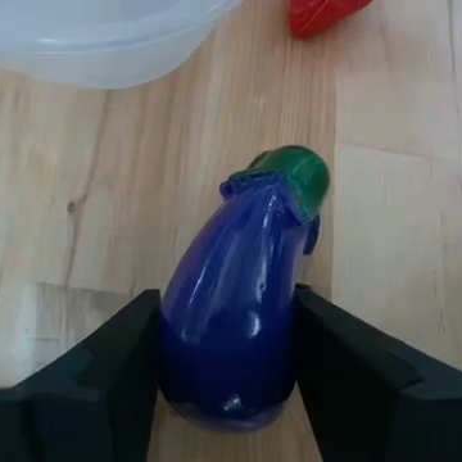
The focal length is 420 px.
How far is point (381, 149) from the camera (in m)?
0.14
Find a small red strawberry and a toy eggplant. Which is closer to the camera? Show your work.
Small red strawberry: at (321, 18), depth ≈ 14.0 cm
Toy eggplant: at (226, 320), depth ≈ 8.2 cm
Compare the depths: 8.2 < 14.0
Answer: toy eggplant
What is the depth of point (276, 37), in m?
0.15
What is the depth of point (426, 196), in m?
0.13
